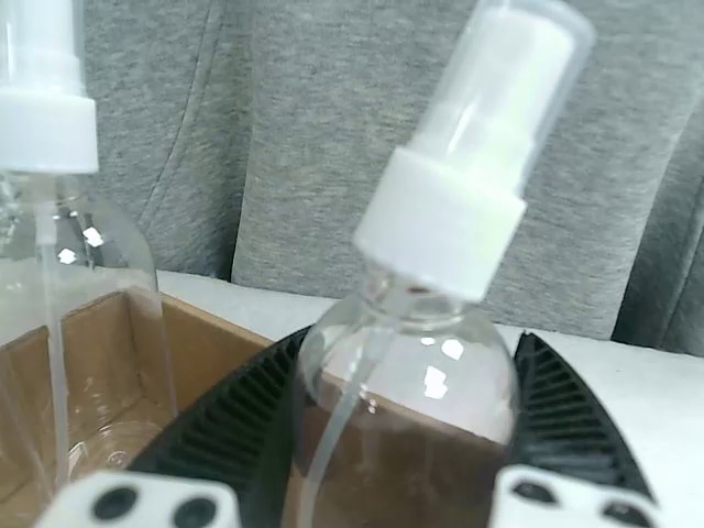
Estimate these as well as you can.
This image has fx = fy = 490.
Point 218,33 is farther from the camera than point 212,470 by 13.1 centimeters.
The estimated depth of point 558,282 from the camera is 22.8 centimeters.
The front-to-back separation from point 234,421 back to point 578,288 is 13.5 centimeters.
Measured from the camera, point 633,183 is 19.7 centimeters away.
Relative to the camera, point 636,303 sits at a depth of 25.5 centimeters.
